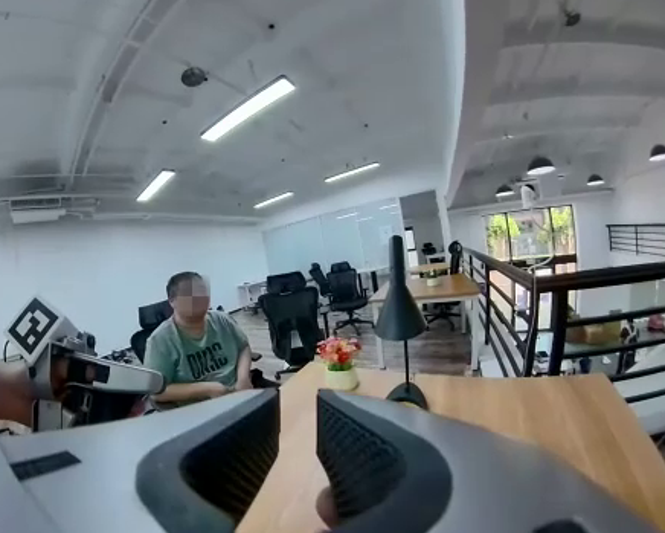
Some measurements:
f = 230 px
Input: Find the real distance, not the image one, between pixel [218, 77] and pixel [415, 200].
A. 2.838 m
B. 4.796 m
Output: B. 4.796 m
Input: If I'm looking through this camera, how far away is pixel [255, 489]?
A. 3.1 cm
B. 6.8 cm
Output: B. 6.8 cm
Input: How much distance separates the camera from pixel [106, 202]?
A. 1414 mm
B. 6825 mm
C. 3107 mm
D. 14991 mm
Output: C. 3107 mm
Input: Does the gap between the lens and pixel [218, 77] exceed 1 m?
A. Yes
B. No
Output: A. Yes
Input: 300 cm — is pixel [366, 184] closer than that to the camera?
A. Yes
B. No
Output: B. No
